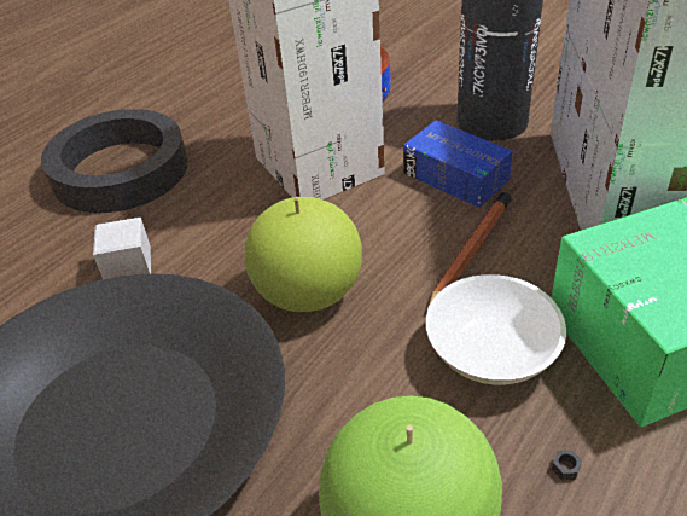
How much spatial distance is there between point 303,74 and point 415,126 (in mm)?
163

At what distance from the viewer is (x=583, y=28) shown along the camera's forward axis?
47.5cm

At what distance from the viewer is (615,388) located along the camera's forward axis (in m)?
0.399

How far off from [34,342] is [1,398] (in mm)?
36

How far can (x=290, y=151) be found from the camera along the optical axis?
51.1 centimetres

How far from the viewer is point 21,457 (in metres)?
0.398

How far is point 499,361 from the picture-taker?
420 mm

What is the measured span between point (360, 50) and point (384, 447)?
28.0 centimetres

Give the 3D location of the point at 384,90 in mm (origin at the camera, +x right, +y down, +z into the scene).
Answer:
(36, -145, 630)

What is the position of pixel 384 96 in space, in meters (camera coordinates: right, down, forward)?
(0.036, -0.141, 0.634)

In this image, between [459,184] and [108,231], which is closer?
[108,231]

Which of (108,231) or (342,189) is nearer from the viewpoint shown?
(108,231)

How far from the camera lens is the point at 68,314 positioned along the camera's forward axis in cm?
45.2

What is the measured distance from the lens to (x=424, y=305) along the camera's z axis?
461 mm

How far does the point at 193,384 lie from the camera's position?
1.391 feet

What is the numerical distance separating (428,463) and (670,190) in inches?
9.65
